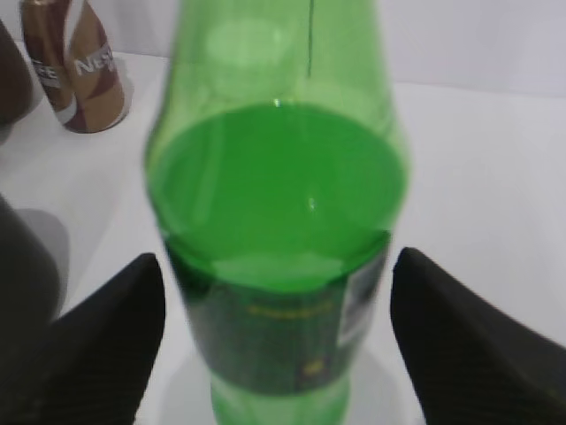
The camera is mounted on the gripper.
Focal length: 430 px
<question>What distance separates the spot at pixel 50,160 from the camera? Round it. Spell it out.</question>
<answer>thirty-two centimetres</answer>
<question>Which one is closer to the lens, the spot at pixel 396,397 or the spot at pixel 124,367, in this image?</question>
<answer>the spot at pixel 124,367</answer>
<question>What is the depth value of the spot at pixel 383,88? Round it. Spell it out.</question>
<answer>thirty-seven centimetres</answer>
<question>Depth reading at the spot at pixel 110,291? Round it. Spell it out.</question>
<answer>ten centimetres</answer>
<question>Distance of the spot at pixel 278,80 from the lens? Round it. Spell it out.</question>
<answer>thirty-seven centimetres</answer>
<question>Estimate the camera's range to the spot at pixel 386,12. Round it. Spell it out.</question>
<answer>thirty-five centimetres</answer>
<question>I need the actual distance from the spot at pixel 386,12 to the spot at pixel 278,80, not the on-screen one. Round it. Spell it out.</question>
<answer>ten centimetres</answer>
<question>how far away is the spot at pixel 396,397 from the spot at pixel 124,367
Round it. Spell it out.</question>
<answer>fifteen centimetres</answer>
